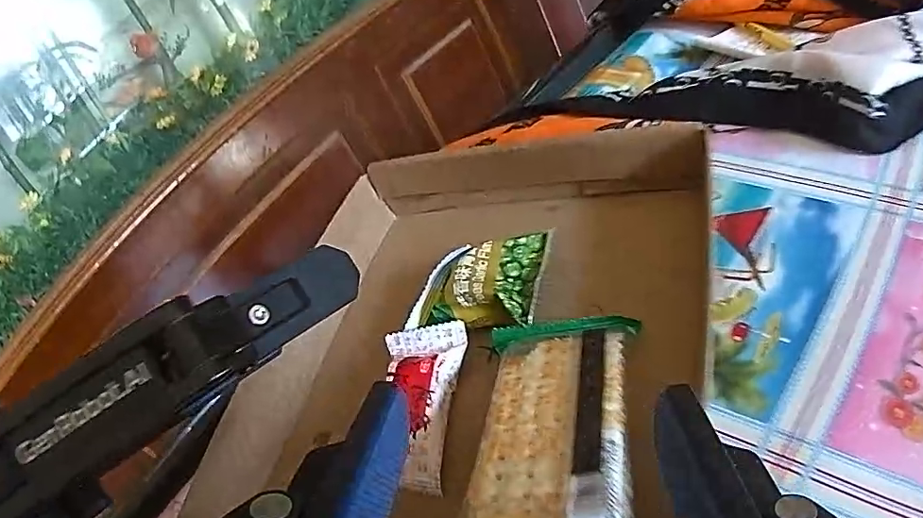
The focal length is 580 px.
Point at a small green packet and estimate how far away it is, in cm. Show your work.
Pixel: (482, 285)
Opposite edges: (475, 244), (482, 328)
Apparent span = sqrt((482 - 475)**2 + (328 - 244)**2) = 84 px
Real span ~ 3.9 cm
Distance = focal length * real span / apparent span = 580 * 3.9 / 84 = 26.9 cm
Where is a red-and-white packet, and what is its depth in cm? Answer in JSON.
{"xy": [430, 353], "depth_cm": 24.9}
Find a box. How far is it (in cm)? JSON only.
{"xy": [623, 200], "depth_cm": 29.8}
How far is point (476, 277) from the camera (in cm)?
25.6
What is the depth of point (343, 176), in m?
1.074
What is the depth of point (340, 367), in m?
0.286
